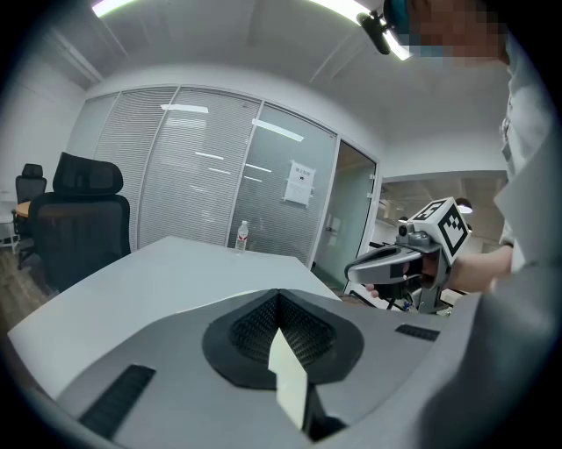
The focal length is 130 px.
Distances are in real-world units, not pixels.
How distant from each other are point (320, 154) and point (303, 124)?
447 mm

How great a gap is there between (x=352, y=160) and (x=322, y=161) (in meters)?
0.845

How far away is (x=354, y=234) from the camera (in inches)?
80.91

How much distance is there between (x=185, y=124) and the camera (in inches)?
41.11

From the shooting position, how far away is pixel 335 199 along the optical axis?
2.468 metres

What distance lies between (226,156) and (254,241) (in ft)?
3.149

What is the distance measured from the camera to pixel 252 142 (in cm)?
128.0

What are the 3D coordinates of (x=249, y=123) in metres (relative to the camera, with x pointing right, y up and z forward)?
(-0.331, 1.137, 1.237)

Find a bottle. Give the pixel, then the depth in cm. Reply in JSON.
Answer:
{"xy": [241, 234], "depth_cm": 80.0}

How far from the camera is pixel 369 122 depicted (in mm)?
1693

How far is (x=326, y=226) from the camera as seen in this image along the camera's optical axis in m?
2.617

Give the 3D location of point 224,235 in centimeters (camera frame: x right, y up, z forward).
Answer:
(-58.4, -10.9, 133.5)

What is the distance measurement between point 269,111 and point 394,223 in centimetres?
499.8

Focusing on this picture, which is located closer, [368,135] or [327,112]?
[327,112]

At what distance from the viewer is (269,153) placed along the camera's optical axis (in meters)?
1.344

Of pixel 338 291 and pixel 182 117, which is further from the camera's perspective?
pixel 338 291

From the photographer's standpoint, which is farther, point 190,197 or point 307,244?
point 307,244

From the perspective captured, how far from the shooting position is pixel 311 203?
156.2 centimetres
